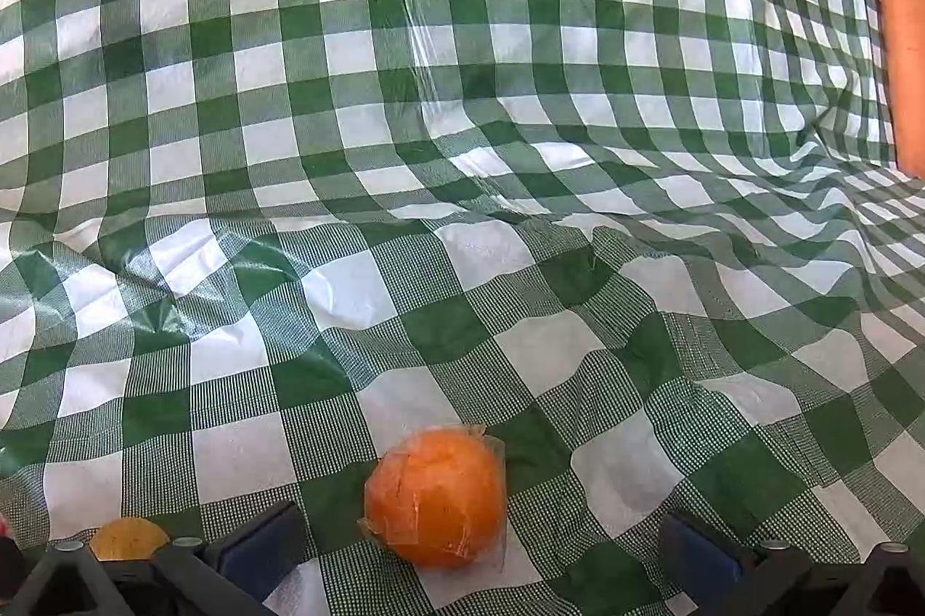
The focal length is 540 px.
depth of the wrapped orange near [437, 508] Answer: 13.0 centimetres
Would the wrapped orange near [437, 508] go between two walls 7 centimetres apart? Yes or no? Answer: Yes
